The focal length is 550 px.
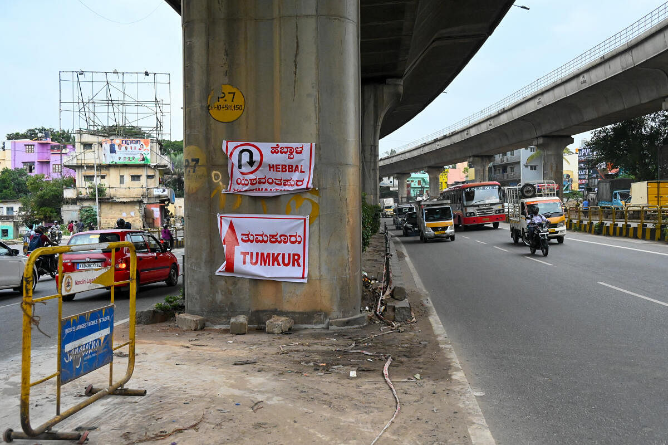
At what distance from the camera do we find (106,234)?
1320 centimetres

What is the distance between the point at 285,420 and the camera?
4.57m

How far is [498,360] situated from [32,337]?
23.1 feet

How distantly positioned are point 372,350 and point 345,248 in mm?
1901

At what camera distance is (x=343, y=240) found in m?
8.51

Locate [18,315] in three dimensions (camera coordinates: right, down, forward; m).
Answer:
(-6.27, 1.85, 10.86)

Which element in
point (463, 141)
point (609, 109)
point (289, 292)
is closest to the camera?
point (289, 292)

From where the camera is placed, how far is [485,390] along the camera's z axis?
5.56 metres

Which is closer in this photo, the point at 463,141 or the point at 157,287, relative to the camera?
the point at 157,287

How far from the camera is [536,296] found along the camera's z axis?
37.0 feet

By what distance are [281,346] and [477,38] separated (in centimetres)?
1941

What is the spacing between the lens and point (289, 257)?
8422 mm

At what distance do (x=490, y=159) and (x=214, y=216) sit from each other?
5485cm

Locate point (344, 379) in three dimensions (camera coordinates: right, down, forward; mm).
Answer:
(109, 1668, 5809)

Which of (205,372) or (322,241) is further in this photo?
(322,241)

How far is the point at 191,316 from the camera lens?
8570 millimetres

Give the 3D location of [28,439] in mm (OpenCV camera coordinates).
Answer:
(-2278, 1613, 4070)

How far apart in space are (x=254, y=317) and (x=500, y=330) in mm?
3793

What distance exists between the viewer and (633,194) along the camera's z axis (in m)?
38.7

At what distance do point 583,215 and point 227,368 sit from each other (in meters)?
36.2

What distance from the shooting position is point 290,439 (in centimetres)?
420

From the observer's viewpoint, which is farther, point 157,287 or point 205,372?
point 157,287

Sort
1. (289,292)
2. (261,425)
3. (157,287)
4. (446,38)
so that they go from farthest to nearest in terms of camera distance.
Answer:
(446,38)
(157,287)
(289,292)
(261,425)
